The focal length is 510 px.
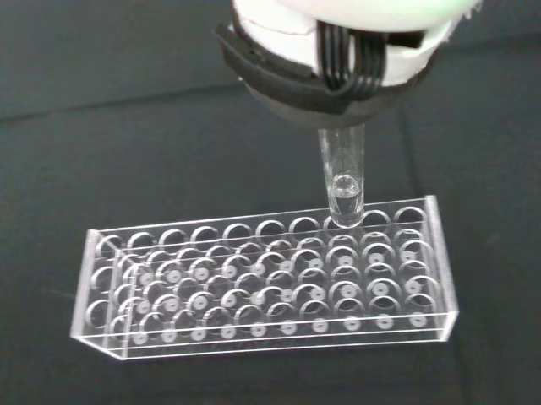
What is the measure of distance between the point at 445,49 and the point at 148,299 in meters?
0.36

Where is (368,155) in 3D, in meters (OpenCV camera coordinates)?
(0.085, -0.043, 0.461)

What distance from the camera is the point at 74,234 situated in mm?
479

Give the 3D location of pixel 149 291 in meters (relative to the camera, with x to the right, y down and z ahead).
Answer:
(-0.101, 0.072, 0.423)

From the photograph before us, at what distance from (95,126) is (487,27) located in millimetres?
403

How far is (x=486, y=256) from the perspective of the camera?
0.40 m

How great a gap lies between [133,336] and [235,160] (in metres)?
0.18

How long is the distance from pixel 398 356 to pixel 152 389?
0.613ft

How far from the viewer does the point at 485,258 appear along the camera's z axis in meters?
0.40

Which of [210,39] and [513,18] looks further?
[210,39]

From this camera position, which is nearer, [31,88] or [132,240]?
[132,240]

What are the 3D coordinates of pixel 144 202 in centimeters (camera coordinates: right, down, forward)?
(-12.0, -0.1, 48.2)

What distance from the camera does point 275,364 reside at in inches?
15.32

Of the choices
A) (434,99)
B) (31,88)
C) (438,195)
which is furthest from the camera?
(31,88)

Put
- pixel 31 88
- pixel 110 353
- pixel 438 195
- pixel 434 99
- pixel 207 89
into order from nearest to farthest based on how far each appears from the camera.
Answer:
pixel 110 353, pixel 438 195, pixel 434 99, pixel 207 89, pixel 31 88

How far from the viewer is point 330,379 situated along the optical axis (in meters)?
0.38

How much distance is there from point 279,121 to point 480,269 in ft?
0.73

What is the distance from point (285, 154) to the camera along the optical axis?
477mm

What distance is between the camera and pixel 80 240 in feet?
1.56

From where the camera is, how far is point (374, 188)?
0.44 metres

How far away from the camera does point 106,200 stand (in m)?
0.49

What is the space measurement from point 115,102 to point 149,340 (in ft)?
0.87

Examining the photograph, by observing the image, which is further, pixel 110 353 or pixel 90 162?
pixel 90 162
